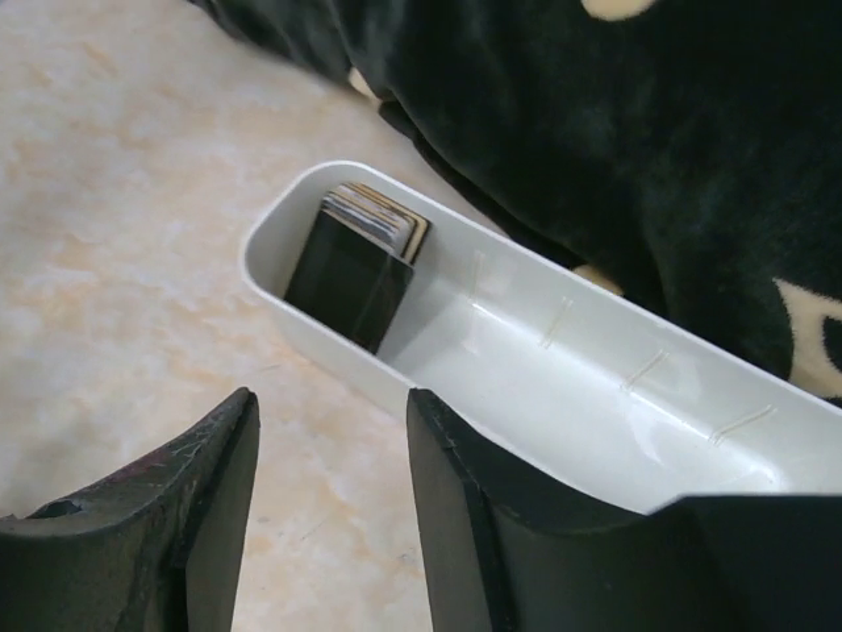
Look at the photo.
the white tray @ 582,395 less than 6 in from the end effector fingertips nope
